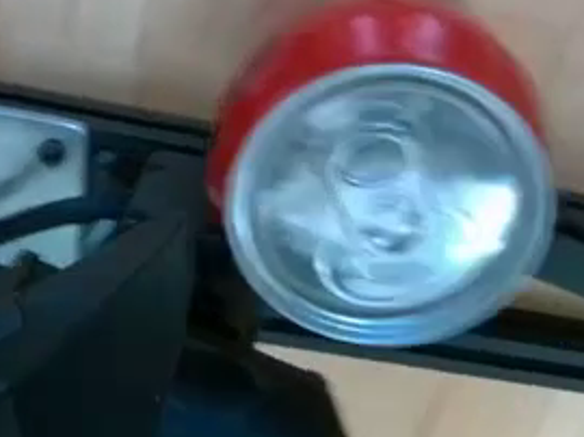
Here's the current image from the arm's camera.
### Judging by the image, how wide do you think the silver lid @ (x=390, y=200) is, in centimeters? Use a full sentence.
Width-wise, the silver lid @ (x=390, y=200) comes in at 5.8 centimeters.

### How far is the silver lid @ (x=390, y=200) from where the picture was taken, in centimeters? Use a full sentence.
Measured from the camera, the silver lid @ (x=390, y=200) is 12.3 centimeters away.

